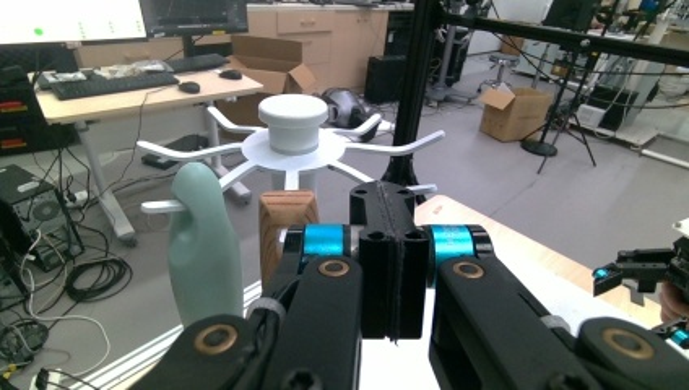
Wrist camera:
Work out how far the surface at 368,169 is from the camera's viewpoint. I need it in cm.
Roughly 234.3 centimetres.
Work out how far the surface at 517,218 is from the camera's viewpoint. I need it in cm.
Roughly 201.4 centimetres.
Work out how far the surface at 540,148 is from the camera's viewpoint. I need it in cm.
Roughly 282.4 centimetres.
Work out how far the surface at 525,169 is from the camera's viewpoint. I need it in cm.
Roughly 253.9 centimetres.
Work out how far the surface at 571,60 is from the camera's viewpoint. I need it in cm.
Roughly 311.8 centimetres.
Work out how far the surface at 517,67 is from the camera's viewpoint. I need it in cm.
Roughly 473.2 centimetres.
